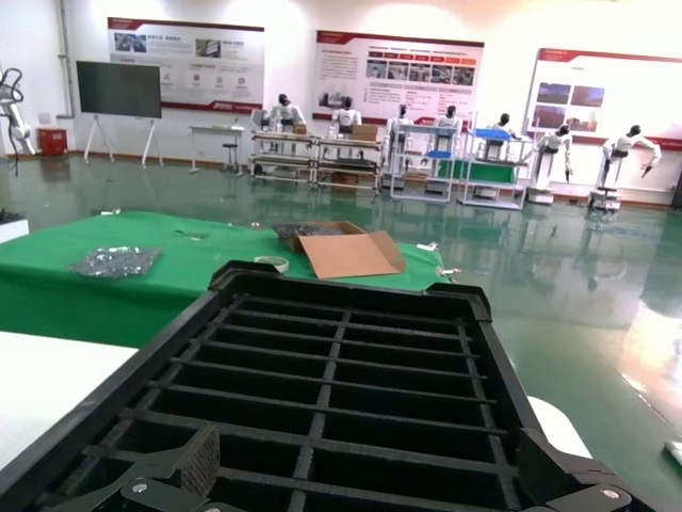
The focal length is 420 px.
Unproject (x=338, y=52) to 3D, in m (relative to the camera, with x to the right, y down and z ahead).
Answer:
(-0.073, -3.020, 6.097)

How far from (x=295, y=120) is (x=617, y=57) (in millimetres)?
4486

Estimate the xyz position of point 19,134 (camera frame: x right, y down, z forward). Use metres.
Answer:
(-3.879, -1.485, 4.949)

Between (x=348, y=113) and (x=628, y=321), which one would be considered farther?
(x=348, y=113)

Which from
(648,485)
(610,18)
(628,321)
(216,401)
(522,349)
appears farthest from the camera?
(610,18)

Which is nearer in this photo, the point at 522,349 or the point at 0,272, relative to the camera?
the point at 0,272

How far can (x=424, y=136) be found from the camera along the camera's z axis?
5943mm

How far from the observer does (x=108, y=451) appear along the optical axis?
0.278 m

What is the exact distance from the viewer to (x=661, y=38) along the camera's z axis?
17.984ft

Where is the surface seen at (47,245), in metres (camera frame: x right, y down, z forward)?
(-0.686, -0.030, 0.958)

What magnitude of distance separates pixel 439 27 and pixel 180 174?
427.5 centimetres

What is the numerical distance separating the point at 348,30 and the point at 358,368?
656.1 cm

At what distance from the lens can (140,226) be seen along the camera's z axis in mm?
1204

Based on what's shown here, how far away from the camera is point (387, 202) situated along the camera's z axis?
560.3 cm

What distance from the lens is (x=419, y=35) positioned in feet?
19.501

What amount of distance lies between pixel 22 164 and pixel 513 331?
6501 mm

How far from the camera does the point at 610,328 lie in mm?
2653

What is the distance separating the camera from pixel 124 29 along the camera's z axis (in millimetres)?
6152

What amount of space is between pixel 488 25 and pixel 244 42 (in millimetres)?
3490

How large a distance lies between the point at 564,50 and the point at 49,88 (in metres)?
7.402

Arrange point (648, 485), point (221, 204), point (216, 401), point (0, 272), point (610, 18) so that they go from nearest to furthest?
point (216, 401)
point (0, 272)
point (648, 485)
point (221, 204)
point (610, 18)

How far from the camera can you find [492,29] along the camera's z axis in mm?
5803

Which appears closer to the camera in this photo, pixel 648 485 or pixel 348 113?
pixel 648 485
